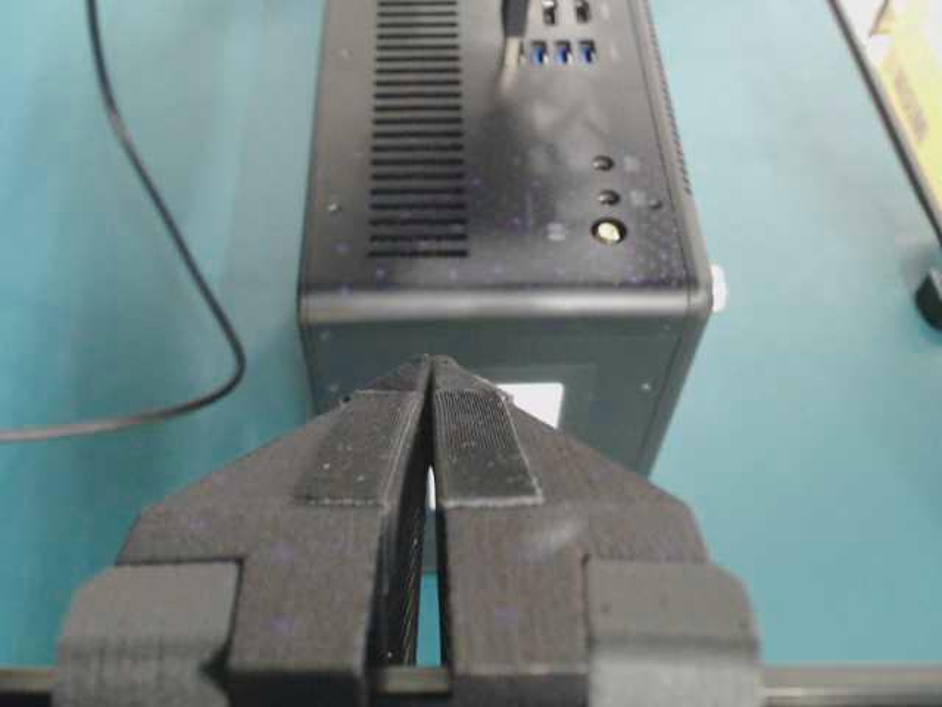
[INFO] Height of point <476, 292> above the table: 19.2 cm
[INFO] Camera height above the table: 40.6 cm
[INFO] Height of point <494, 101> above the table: 19.5 cm
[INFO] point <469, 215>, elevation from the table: 19.4 cm
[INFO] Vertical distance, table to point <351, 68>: 19.3 cm
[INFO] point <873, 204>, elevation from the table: 0.0 cm
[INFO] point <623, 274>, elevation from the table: 19.5 cm
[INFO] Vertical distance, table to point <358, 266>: 19.3 cm
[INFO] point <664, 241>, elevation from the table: 19.6 cm
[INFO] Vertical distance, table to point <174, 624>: 34.2 cm
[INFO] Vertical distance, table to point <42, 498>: 0.0 cm
